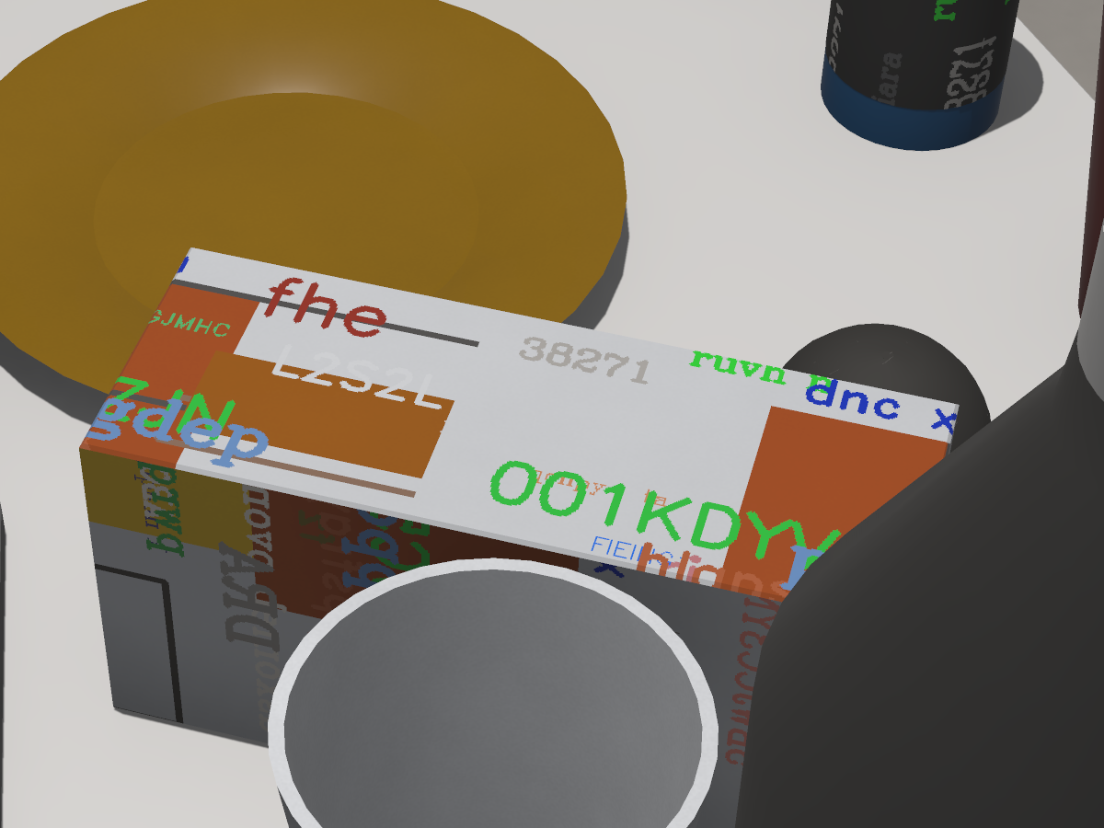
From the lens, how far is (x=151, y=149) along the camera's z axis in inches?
29.80

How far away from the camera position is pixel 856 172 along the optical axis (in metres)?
0.766

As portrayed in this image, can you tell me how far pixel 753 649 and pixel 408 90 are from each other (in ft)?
0.922

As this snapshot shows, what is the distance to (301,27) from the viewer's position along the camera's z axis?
787 mm

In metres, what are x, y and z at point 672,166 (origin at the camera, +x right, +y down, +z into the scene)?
(0.034, -0.070, 0.765)

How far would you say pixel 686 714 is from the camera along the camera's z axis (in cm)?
50.9

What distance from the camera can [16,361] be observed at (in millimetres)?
700

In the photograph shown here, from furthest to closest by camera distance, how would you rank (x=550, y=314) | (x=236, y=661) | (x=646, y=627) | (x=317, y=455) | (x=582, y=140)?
1. (x=582, y=140)
2. (x=550, y=314)
3. (x=236, y=661)
4. (x=317, y=455)
5. (x=646, y=627)

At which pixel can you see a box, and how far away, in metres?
(451,454), 0.560 metres

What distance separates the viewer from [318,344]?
0.582 metres

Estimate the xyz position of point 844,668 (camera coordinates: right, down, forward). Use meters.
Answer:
(0.034, 0.029, 0.310)

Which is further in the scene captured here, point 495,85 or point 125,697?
point 495,85

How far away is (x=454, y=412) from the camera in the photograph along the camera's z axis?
1.865 feet

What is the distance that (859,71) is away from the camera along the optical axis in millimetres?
763

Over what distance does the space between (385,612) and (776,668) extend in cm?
20.6

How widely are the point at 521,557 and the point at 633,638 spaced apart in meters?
0.036

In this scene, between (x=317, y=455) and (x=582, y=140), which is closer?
(x=317, y=455)
